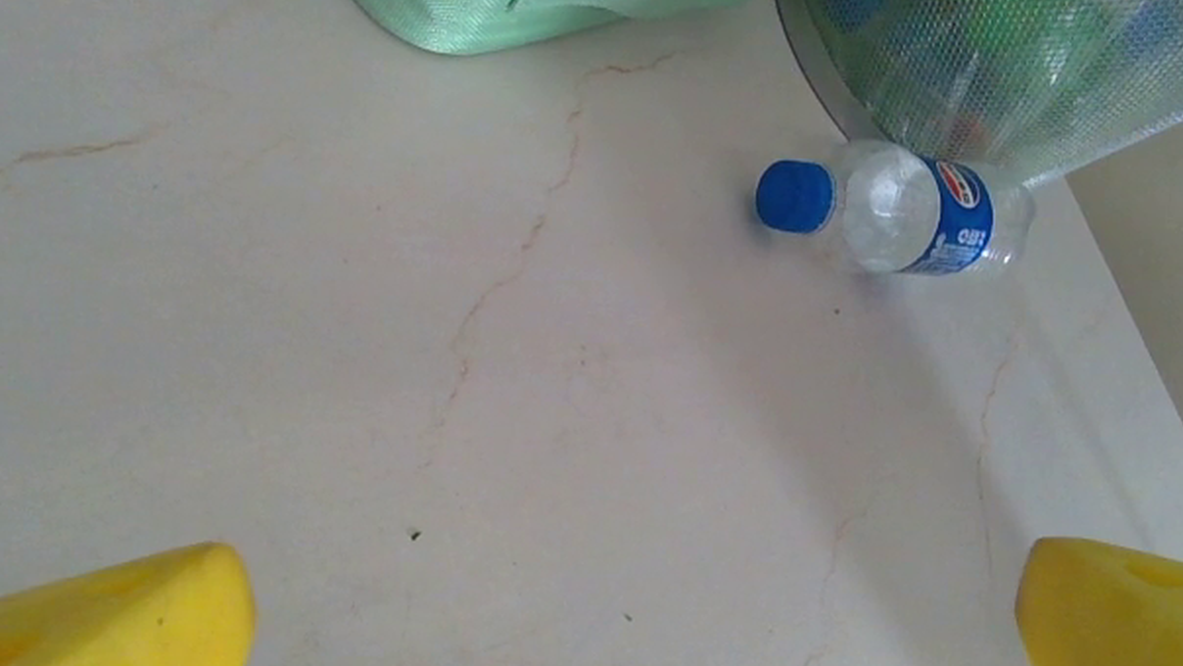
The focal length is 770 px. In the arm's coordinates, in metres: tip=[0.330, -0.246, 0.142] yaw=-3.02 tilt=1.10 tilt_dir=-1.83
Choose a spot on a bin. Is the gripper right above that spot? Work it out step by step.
Bin: pixel (1031, 12)
Spot straight below the gripper: (322, 657)
Gap right in the picture: about 0.227 m
Gap up in the picture: about 0.264 m
Picture right, in the arm's axes = (cos(yaw), sin(yaw)) = (cos(-3.02), sin(-3.02)) = (-0.993, -0.121)
Picture up, in the arm's axes = (-sin(yaw), cos(yaw)) = (0.121, -0.993)
Move = gap right * picture right + gap up * picture up = 0.227 * (-0.993, -0.121) + 0.264 * (0.121, -0.993) = (-0.193, -0.290) m
New position = tip + move = (0.330, -0.246) + (-0.193, -0.290) = (0.137, -0.536) m
Length of the move = sqrt((-0.193)^2 + (-0.290)^2) = 0.348 m
Lined up (within 0.02 m)? 0.348 >= 0.02, so no
